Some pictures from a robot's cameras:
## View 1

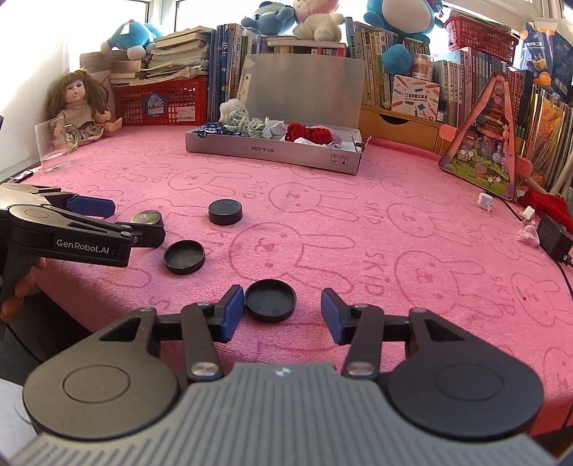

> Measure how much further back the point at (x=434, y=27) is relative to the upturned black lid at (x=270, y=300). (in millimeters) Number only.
332
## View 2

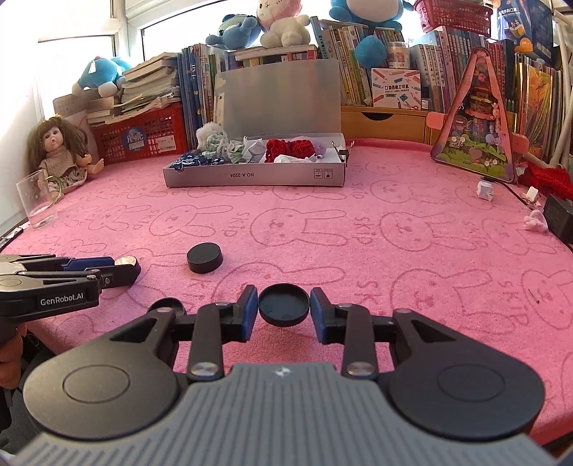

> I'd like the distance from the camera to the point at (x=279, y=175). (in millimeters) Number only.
379
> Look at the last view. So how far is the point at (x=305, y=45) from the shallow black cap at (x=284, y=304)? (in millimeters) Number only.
602
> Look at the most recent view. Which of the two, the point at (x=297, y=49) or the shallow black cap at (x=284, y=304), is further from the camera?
point at (x=297, y=49)
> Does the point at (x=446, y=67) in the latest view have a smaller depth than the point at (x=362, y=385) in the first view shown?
nope
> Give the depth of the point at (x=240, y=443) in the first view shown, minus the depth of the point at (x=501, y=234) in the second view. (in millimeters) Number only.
-199
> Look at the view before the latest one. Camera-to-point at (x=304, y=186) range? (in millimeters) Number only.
338
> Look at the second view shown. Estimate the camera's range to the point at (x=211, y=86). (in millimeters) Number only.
609
